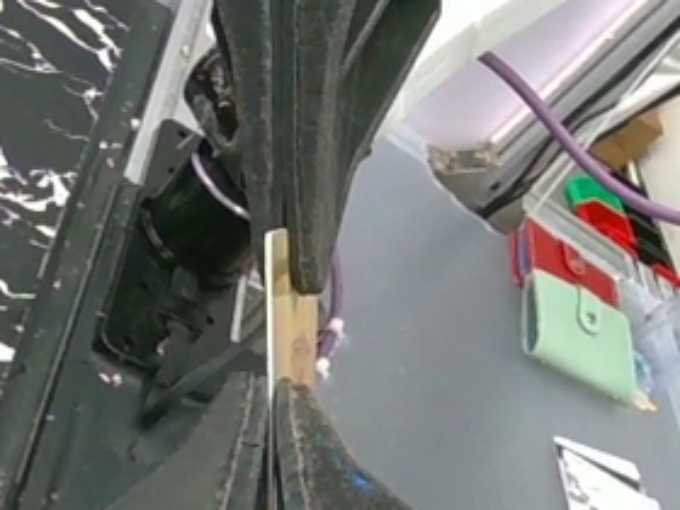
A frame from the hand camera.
[request] Now determine: the spot at pixel (676, 132) or the spot at pixel (159, 81), which is farther from the camera?
[reply] spot at pixel (676, 132)
[request] Give me the range from the camera to the spot at pixel (501, 108). (Unit: millimetres) Number only.
[reply] 803
[request] Does the gap between the lens and the spot at pixel (632, 418) exceed 530 millimeters? (Y/N)
[reply] Y
[request] Identify the one closer to the camera: the spot at pixel (416, 8) or the spot at pixel (649, 472).
[reply] spot at pixel (416, 8)
